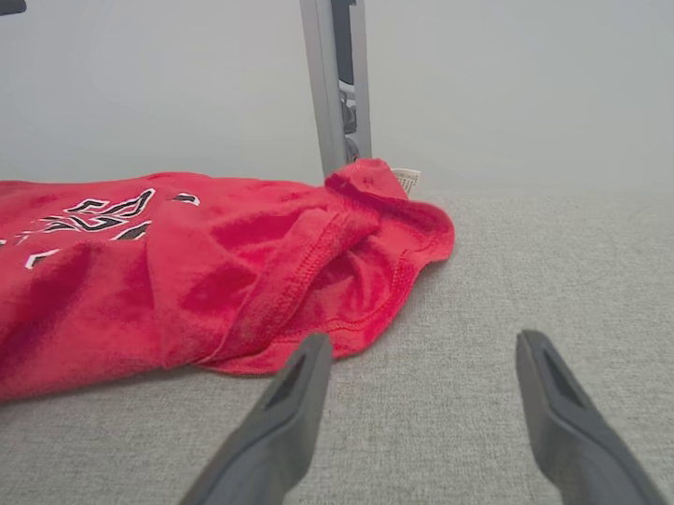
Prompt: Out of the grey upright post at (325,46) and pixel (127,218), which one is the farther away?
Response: the grey upright post at (325,46)

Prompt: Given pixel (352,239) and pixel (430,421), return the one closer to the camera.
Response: pixel (430,421)

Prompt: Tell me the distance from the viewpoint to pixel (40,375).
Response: 18.3 centimetres

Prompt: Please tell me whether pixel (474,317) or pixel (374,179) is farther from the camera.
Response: pixel (374,179)

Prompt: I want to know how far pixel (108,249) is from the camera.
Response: 19.9 centimetres

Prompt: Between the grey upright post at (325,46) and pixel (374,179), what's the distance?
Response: 36.2 centimetres

